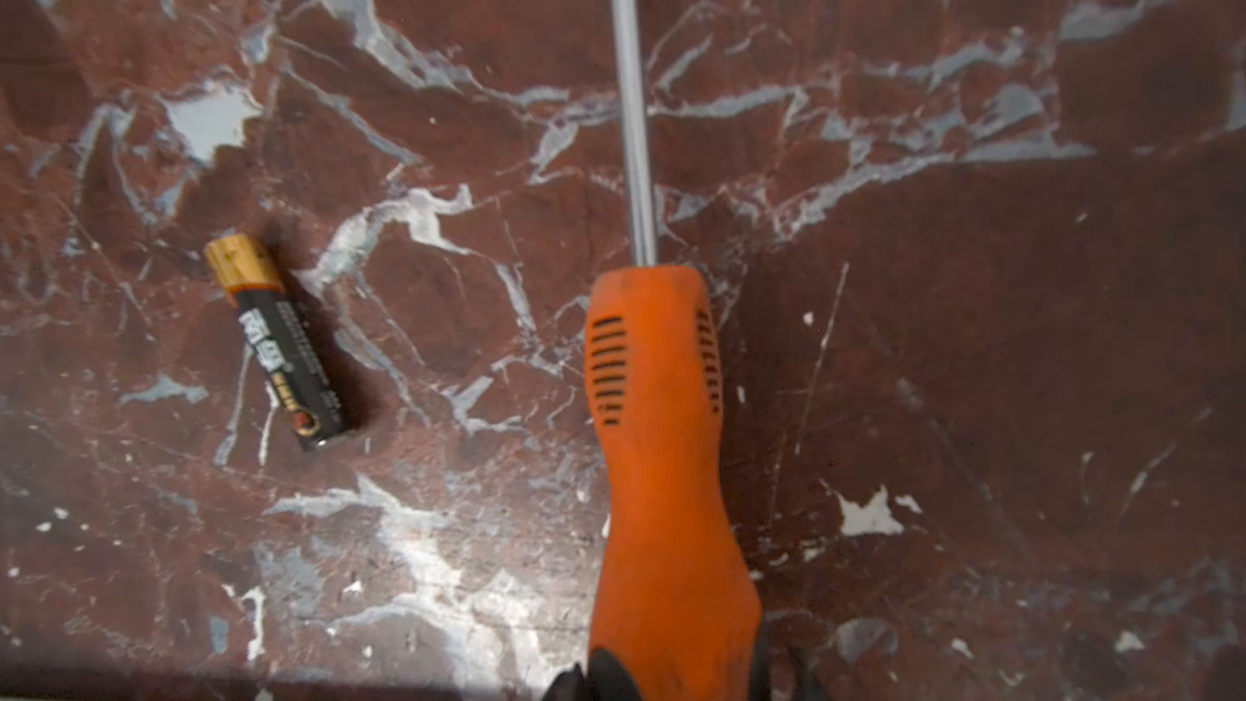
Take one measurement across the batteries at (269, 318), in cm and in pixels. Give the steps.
Actual size ≈ 4.3 cm
Opposite edges: (228, 236), (328, 438)
Apparent size = √((328 - 228)² + (438 - 236)²) = 225 px
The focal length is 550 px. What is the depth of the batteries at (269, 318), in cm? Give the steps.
Distance = focal length × actual size / apparent size = 550 × 4.3 / 225 = 10.5 cm
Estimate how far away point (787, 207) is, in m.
0.104
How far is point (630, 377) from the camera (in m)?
0.086
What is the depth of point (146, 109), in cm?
11.9
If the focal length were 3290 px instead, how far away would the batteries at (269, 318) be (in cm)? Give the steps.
Distance = focal length × actual size / apparent size = 3290 × 4.3 / 225 = 62.9 cm
